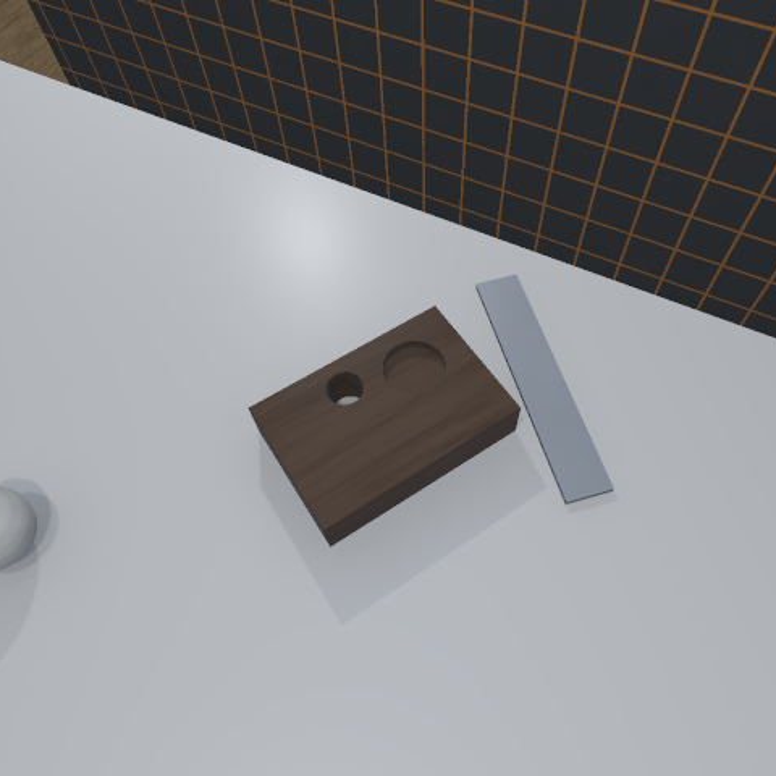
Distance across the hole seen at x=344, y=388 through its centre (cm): 2 centimetres
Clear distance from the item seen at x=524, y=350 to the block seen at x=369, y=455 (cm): 1 centimetre
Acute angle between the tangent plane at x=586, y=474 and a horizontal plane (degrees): 0°
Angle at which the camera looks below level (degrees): 60°
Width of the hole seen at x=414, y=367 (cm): 4 centimetres
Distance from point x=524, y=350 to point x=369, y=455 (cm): 12 centimetres
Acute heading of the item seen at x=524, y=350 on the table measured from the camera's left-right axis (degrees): 75°
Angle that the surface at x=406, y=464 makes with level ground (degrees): 1°
